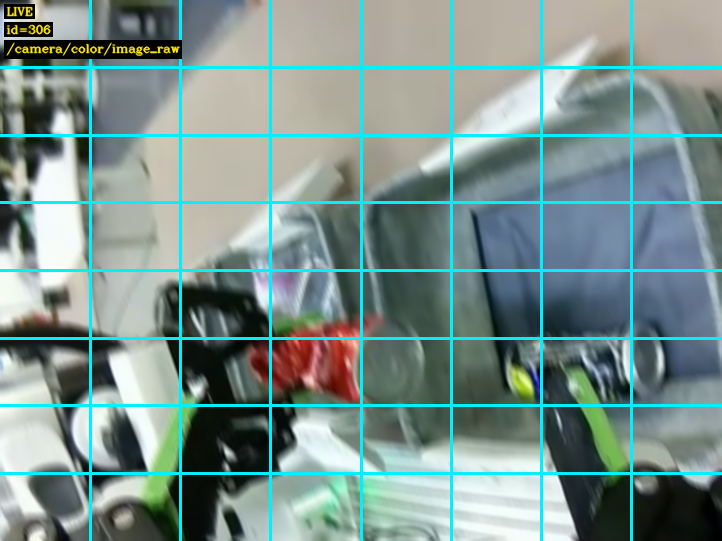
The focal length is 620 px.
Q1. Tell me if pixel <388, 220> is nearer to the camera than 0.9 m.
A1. yes

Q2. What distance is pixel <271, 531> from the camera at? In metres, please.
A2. Pixel <271, 531> sits about 0.915 m away.

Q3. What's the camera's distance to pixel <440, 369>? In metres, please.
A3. 0.533 m, roughly.

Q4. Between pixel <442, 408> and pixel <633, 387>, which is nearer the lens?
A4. Pixel <633, 387>, it seems.

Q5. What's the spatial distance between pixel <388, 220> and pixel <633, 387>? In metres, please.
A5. My estimate is 0.244 m.

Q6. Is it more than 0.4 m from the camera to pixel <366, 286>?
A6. yes

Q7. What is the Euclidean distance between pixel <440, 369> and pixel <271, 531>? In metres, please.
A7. Approximately 0.546 m.

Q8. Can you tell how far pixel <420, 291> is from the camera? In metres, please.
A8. Looks like 0.543 m.

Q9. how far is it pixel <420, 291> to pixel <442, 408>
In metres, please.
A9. Approximately 0.104 m.

